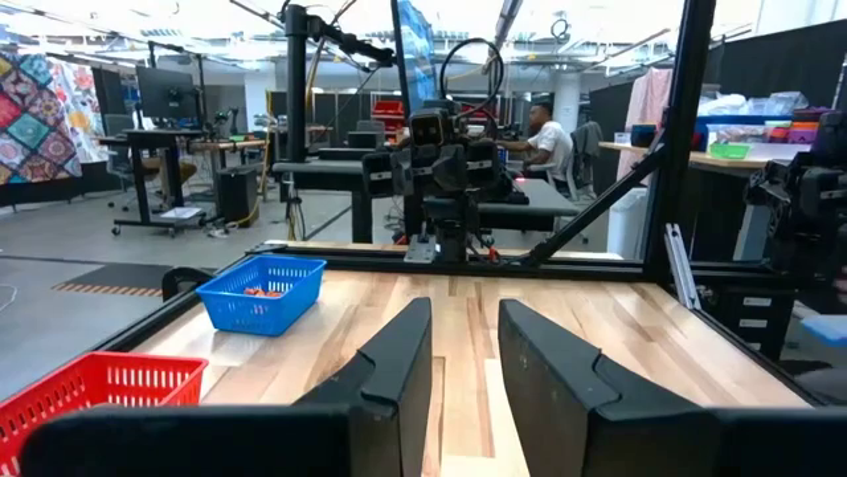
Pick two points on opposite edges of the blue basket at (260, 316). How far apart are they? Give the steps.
True span ≈ 14.9 cm
Edge pixels: (197, 288), (315, 299)
Span in pixels = sqrt((315 - 197)^2 + (299 - 288)^2) = 119 px
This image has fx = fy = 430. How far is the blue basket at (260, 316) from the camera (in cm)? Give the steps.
Distance = focal length * true span / span in pixels = 430 * 14.9 / 119 = 53.8 cm
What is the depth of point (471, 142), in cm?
57.7
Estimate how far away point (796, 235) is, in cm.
71.9
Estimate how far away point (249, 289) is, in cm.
61.4
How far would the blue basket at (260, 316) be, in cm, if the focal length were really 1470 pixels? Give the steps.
Distance = focal length * true span / span in pixels = 1470 * 14.9 / 119 = 184.1 cm
